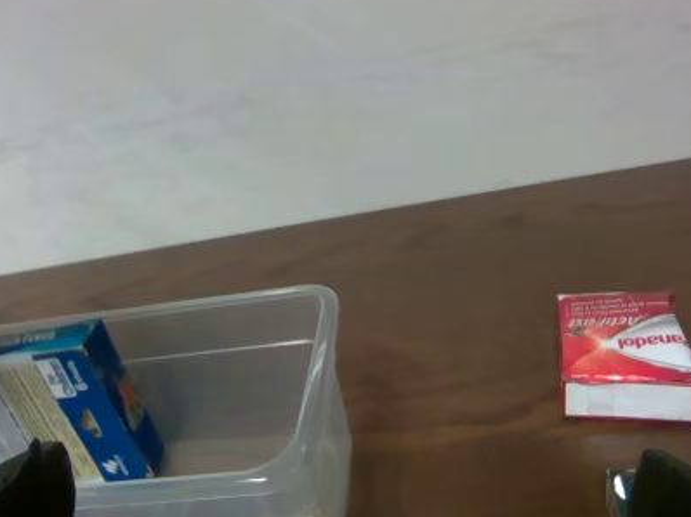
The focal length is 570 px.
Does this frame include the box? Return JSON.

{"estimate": true}

